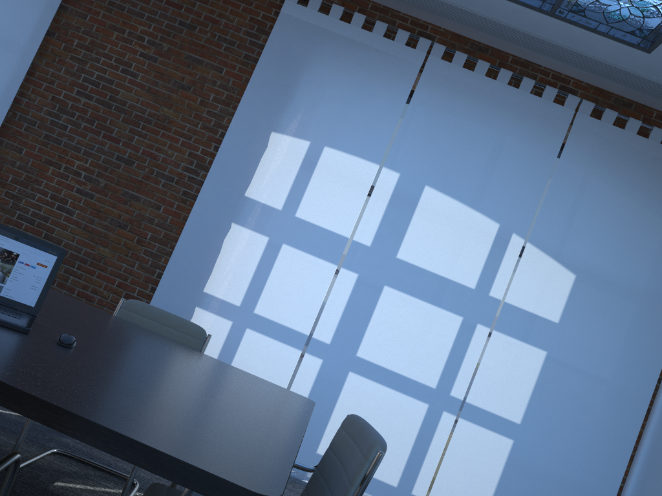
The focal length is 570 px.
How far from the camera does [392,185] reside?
15.7 ft

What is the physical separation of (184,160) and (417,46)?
222cm

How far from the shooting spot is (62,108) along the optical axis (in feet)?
16.4

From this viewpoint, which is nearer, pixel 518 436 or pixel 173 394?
pixel 173 394

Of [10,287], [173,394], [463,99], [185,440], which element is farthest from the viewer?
[463,99]

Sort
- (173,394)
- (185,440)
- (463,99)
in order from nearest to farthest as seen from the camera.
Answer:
1. (185,440)
2. (173,394)
3. (463,99)

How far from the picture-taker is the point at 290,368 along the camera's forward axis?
4.65 metres

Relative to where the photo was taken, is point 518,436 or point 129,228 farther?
point 129,228

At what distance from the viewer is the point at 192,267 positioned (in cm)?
475

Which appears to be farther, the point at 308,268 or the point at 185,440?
the point at 308,268

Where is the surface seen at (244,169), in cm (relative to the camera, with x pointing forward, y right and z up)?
(482, -73, 85)

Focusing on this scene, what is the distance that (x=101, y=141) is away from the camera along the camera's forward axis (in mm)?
4952

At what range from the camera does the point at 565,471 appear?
4.52 meters

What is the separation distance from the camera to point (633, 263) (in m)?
4.68

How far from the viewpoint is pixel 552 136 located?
15.8 feet

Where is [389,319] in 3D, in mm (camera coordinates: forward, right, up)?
(4674, 477, -396)

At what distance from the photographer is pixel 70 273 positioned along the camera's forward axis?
190 inches

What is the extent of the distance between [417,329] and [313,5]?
9.58 feet

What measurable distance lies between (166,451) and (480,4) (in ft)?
14.4

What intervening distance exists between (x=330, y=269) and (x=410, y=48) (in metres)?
2.03

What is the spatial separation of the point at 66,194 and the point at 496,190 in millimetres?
3652

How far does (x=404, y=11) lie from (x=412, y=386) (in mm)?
3242

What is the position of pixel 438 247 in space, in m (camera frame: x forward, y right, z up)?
(4.73, 0.89, 0.20)
